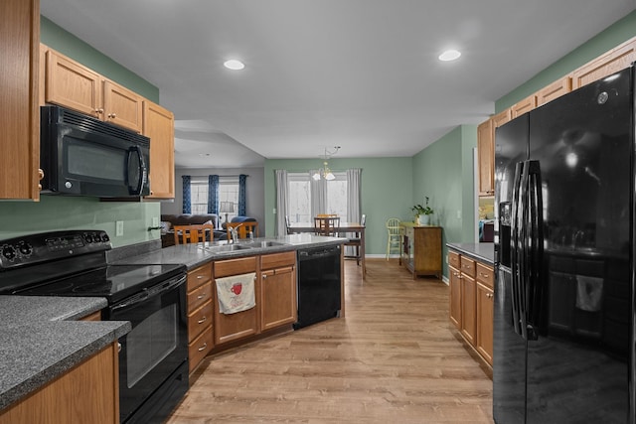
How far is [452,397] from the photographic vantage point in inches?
86.6

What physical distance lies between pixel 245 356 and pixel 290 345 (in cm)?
43

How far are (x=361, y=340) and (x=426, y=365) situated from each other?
0.68 m

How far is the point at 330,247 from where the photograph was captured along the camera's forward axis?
367cm

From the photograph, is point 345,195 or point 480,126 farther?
point 345,195

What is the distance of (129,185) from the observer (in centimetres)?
218

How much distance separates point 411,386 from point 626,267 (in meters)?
1.70

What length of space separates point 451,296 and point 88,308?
2993mm

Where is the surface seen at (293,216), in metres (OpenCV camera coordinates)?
(-0.61, 0.12, 8.48)

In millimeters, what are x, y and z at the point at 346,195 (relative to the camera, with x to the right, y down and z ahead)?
(700, -418, 8344)

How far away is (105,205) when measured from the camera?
2572mm

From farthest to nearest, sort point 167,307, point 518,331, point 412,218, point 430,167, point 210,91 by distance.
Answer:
point 412,218 → point 430,167 → point 210,91 → point 167,307 → point 518,331

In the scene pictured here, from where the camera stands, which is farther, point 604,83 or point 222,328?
point 222,328

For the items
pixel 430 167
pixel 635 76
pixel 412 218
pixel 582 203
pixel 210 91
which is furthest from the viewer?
pixel 412 218

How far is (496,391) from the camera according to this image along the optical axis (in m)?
1.81

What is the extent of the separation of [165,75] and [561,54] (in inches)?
131

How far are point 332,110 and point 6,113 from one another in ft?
11.3

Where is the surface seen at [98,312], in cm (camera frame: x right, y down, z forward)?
(-95, 43, 146)

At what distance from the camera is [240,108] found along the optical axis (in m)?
4.11

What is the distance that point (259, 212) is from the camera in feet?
34.1

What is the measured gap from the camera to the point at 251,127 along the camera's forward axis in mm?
5094

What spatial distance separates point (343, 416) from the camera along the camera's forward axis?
202 cm

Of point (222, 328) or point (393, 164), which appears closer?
point (222, 328)
